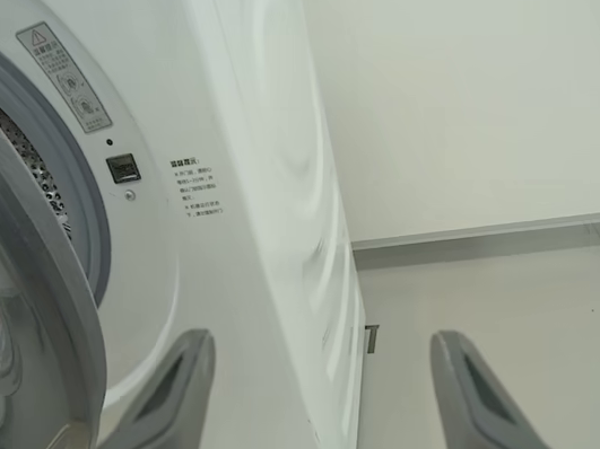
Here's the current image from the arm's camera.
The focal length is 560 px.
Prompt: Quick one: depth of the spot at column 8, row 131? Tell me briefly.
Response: About 40.5 centimetres.

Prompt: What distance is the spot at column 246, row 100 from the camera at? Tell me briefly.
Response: I'd estimate 41.4 centimetres.

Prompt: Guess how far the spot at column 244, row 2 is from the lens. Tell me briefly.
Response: About 43.6 centimetres from the camera.

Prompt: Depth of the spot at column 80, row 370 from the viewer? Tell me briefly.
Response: It's 31.7 centimetres away.

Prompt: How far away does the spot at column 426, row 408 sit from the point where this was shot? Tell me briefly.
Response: The spot at column 426, row 408 sits about 72.3 centimetres away.

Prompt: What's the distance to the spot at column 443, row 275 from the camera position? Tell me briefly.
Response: The spot at column 443, row 275 sits about 101.9 centimetres away.

